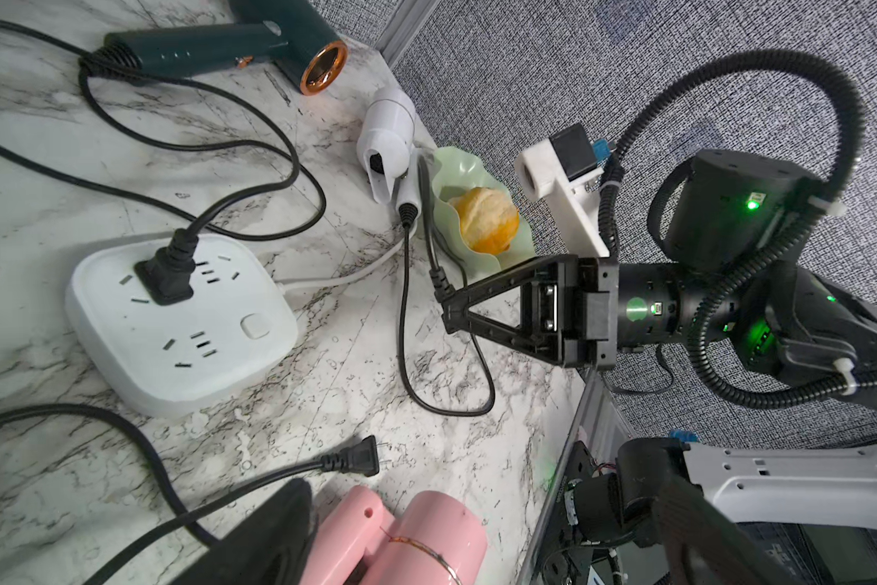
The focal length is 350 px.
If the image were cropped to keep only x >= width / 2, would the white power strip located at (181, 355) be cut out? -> yes
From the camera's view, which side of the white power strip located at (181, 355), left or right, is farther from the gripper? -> left
